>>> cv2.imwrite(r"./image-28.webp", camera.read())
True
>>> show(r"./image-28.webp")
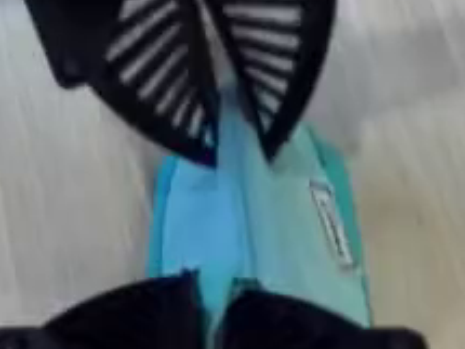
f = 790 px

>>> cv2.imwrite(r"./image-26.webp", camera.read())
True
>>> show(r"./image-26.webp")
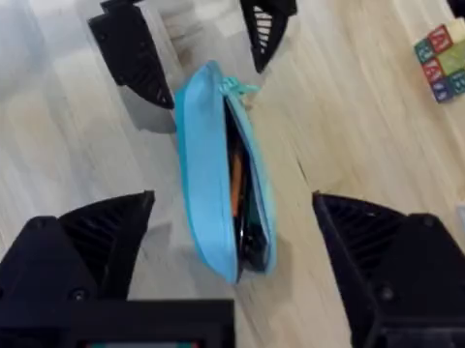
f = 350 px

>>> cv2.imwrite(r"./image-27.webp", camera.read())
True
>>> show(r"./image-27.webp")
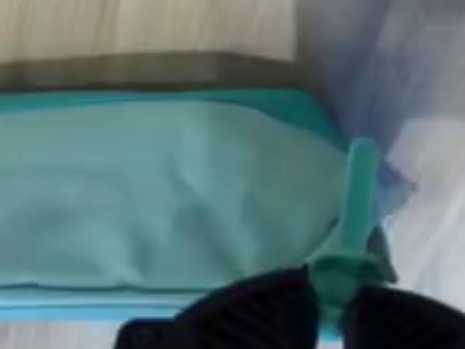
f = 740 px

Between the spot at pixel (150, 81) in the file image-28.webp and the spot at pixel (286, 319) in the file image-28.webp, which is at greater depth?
The spot at pixel (150, 81) in the file image-28.webp.
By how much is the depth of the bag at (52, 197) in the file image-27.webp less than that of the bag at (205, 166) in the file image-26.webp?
9.9 cm.
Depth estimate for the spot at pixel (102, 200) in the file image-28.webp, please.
33.0 cm.
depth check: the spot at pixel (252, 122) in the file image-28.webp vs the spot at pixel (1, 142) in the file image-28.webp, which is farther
The spot at pixel (1, 142) in the file image-28.webp.
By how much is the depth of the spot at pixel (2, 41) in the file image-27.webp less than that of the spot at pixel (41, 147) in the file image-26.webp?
9.1 cm.
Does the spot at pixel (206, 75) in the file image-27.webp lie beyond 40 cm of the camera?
No.
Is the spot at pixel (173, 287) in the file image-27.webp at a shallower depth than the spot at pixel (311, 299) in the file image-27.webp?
No.
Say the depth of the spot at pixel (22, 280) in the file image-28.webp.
32.2 cm.
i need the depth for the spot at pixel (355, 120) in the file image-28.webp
33.5 cm.
